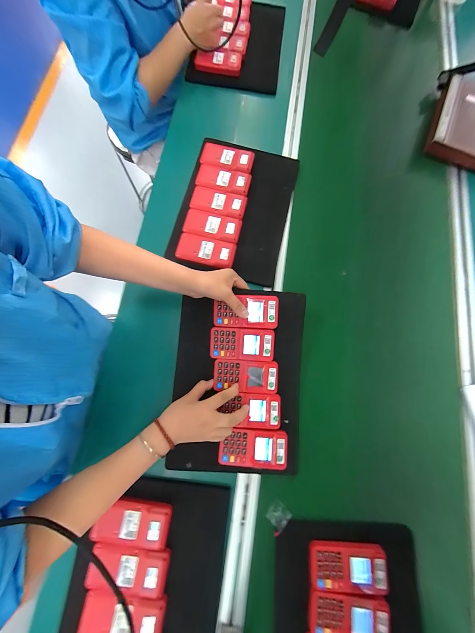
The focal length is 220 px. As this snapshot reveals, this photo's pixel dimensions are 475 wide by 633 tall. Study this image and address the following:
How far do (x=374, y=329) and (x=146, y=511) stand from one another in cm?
58.8

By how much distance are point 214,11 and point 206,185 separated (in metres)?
0.426

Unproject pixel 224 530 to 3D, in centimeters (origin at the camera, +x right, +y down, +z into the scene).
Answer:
(-2.4, 40.8, 42.8)

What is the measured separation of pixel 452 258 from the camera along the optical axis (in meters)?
0.512

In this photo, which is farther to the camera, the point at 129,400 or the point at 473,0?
the point at 473,0

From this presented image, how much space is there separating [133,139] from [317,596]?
4.123 feet

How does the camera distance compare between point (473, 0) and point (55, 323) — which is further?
point (473, 0)

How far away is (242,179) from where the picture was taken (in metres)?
0.524

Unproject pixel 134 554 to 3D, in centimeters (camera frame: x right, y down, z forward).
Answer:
(-16.6, 38.4, 36.3)

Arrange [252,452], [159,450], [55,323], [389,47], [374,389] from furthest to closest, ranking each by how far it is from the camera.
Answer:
[389,47]
[374,389]
[252,452]
[159,450]
[55,323]

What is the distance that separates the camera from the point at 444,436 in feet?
1.495

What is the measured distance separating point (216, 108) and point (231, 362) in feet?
2.493

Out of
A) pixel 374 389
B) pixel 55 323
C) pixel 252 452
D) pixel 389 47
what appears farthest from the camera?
pixel 389 47

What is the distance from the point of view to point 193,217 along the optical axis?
0.507 metres

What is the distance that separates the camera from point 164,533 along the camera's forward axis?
372mm

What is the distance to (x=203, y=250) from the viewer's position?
49.1 centimetres

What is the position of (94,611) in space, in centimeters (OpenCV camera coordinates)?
(-21.8, 45.0, 34.3)

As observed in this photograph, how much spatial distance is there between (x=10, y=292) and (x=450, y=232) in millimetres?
784

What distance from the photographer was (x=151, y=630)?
0.336 meters

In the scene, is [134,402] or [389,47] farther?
[389,47]

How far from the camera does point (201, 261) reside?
48.7 centimetres

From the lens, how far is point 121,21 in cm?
49.0

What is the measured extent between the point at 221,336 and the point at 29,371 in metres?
0.274
